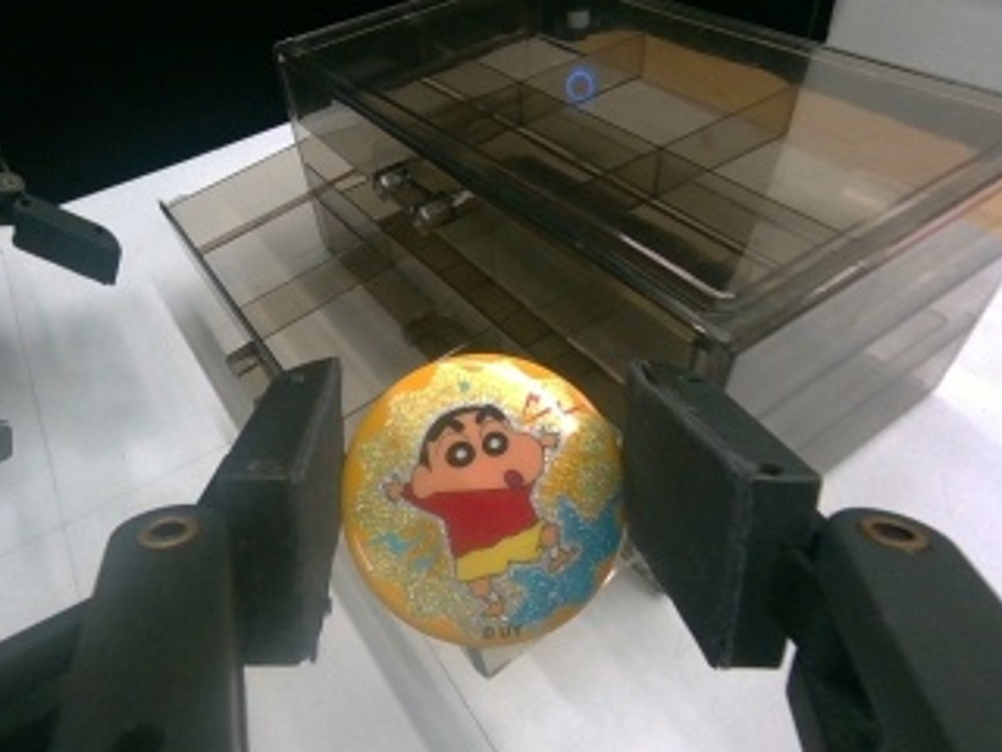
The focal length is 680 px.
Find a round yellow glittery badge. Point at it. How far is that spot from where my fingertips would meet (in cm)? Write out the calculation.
Where the fingertips would meet: pixel (478, 415), depth ~ 11.2 cm
Round yellow glittery badge: pixel (483, 477), depth ~ 9.0 cm
Forward = object depth - fingertip depth = 9.0 - 11.2 = -2.2 cm
Right of the fingertips ~ -0.1 cm
Down from the fingertips ~ 0.7 cm
Distance = sqrt(forward**2 + right**2 + down**2) = sqrt((-2.2)**2 + (-0.1)**2 + 0.7**2) = 2.3 cm
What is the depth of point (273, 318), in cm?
29.4
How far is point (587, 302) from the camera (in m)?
0.163
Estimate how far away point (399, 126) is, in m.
0.211
